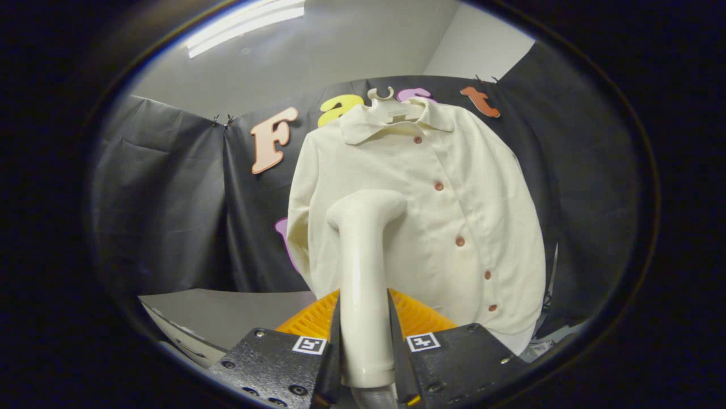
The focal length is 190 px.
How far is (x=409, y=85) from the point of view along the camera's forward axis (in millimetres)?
747

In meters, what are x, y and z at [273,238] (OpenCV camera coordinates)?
(-0.363, 0.117, 0.648)

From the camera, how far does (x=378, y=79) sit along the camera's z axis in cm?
77.2

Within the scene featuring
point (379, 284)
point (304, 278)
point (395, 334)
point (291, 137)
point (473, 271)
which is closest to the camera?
point (395, 334)

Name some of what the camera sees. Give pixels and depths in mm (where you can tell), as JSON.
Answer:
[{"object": "ceiling strip light", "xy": [245, 27]}, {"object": "hanging shirt", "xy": [448, 227], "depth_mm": 257}, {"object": "hanger", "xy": [376, 101]}, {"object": "steamer", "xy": [363, 267]}]

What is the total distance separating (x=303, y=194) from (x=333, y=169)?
0.066 m

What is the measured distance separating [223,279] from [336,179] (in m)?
0.654

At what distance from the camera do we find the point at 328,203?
0.896ft

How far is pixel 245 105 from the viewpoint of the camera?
1.255 meters

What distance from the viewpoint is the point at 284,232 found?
2.126ft

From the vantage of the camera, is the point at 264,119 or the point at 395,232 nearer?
the point at 395,232

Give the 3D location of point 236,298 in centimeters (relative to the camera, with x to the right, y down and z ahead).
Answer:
(-33.1, 25.1, 33.2)

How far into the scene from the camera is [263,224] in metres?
0.651

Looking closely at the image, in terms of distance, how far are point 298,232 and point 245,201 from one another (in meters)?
0.576

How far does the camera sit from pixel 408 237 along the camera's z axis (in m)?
0.255

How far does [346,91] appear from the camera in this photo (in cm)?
75.0

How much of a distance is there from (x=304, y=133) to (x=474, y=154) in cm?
67.0

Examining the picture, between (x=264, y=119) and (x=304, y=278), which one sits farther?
(x=264, y=119)
